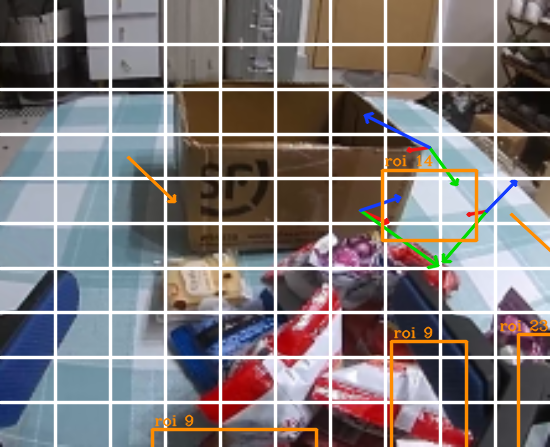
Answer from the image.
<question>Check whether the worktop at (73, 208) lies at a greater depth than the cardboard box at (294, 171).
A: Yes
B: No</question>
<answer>A</answer>
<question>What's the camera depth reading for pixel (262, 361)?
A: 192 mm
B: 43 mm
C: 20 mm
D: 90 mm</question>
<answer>A</answer>
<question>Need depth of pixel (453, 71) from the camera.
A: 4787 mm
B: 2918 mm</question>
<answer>B</answer>
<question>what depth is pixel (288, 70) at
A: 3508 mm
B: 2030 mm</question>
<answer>B</answer>
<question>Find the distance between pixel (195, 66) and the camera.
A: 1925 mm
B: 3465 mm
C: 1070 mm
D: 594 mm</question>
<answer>A</answer>
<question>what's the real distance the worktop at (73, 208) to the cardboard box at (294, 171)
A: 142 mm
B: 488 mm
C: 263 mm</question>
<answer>C</answer>
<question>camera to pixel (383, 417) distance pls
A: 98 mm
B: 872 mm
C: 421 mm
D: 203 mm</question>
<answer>D</answer>
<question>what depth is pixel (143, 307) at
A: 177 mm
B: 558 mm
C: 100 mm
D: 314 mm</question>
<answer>D</answer>
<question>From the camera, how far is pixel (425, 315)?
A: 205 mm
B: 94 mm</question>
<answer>B</answer>
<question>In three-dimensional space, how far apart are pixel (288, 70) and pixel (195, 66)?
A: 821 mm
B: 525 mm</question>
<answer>B</answer>
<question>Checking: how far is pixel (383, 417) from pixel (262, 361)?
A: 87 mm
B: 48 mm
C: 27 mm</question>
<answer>A</answer>
